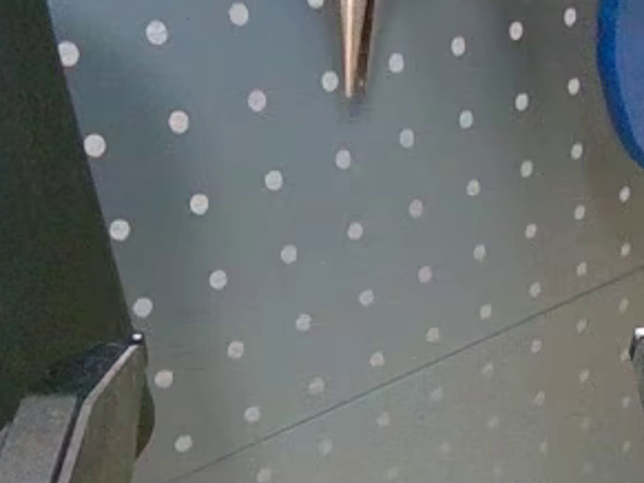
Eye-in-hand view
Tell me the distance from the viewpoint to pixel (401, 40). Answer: Roughly 0.257 metres
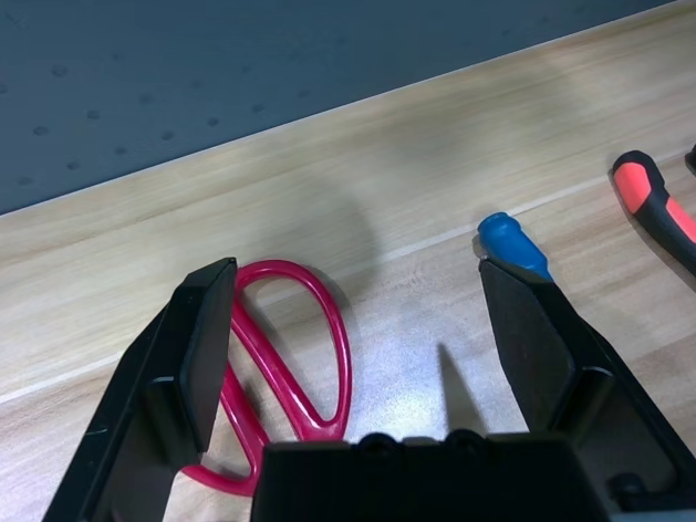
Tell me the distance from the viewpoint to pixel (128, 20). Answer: Roughly 0.160 metres
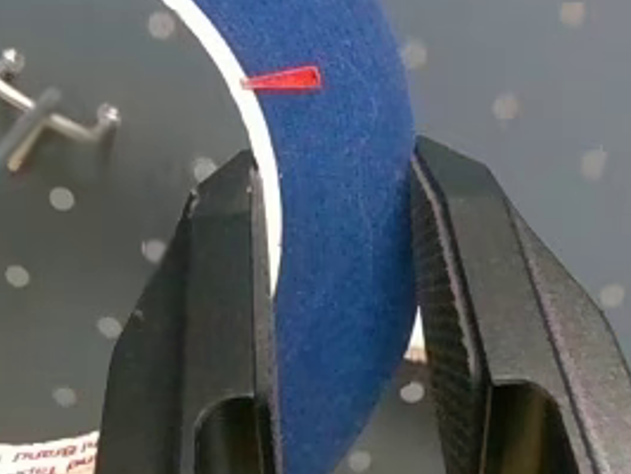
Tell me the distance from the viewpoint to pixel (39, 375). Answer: Roughly 0.256 metres
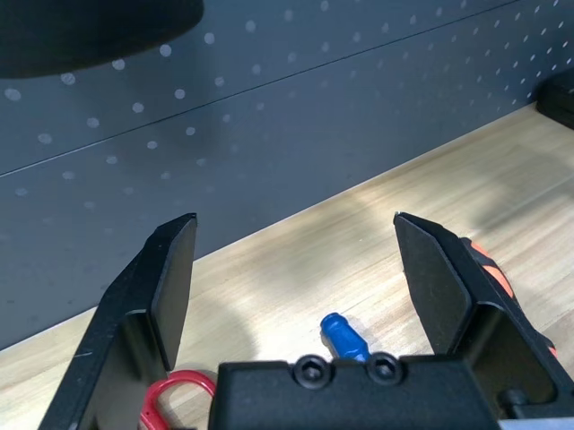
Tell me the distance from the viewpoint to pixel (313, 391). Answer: Roughly 0.055 metres
